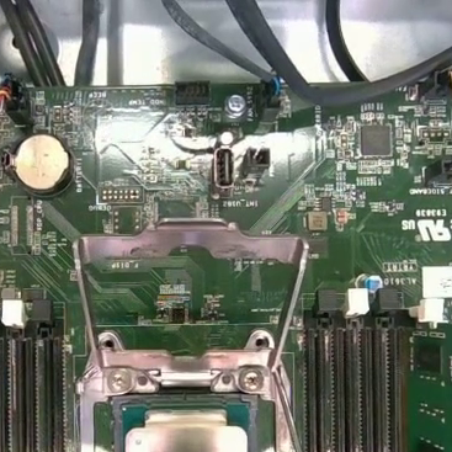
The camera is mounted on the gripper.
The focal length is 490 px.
1. Tell me the width of the chip seen at x=375, y=134 in the real world. Reply in plain English.
Width-wise, the chip seen at x=375, y=134 comes in at 11 mm.
2. For this image, determine the depth of the chip seen at x=375, y=134. Reply in plain English.
In camera coordinates, the chip seen at x=375, y=134 has a depth of 179 mm.
